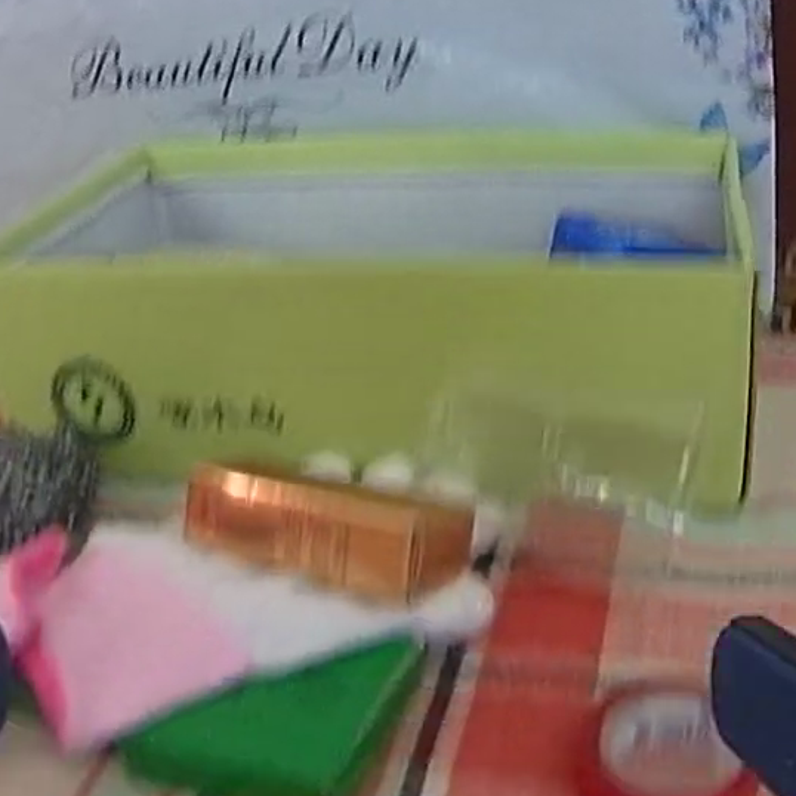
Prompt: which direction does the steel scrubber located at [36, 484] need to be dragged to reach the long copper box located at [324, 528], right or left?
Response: right

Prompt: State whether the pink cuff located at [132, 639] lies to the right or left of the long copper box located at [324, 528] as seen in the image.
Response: left

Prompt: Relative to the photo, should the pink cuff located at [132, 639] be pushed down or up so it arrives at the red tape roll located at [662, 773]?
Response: down

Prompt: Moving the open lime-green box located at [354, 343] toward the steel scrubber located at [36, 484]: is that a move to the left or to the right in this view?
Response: left

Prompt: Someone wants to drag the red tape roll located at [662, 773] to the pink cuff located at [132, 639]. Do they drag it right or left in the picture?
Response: left

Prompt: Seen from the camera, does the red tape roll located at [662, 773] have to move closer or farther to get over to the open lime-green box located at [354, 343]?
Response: farther

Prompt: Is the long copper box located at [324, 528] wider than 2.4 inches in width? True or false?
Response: false

